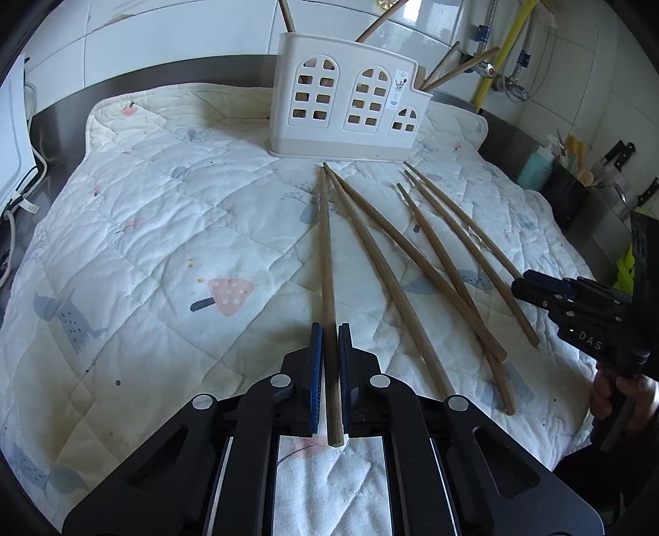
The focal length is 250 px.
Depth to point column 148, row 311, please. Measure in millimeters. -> 114 millimeters.
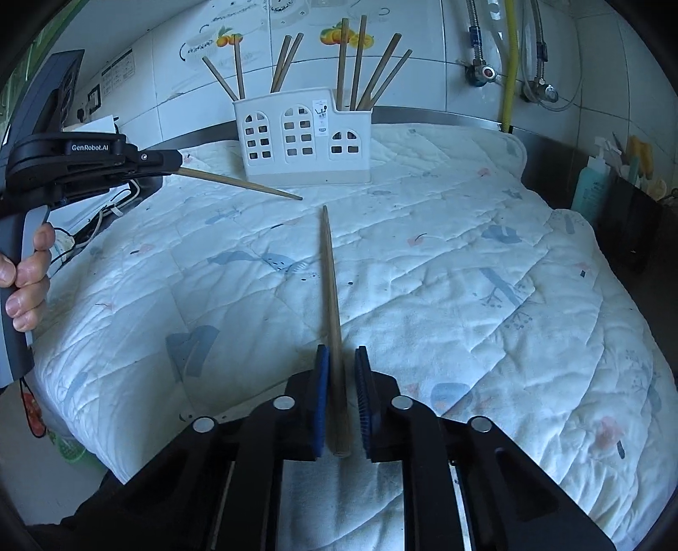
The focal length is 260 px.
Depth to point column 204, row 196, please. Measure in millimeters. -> 365 millimeters.
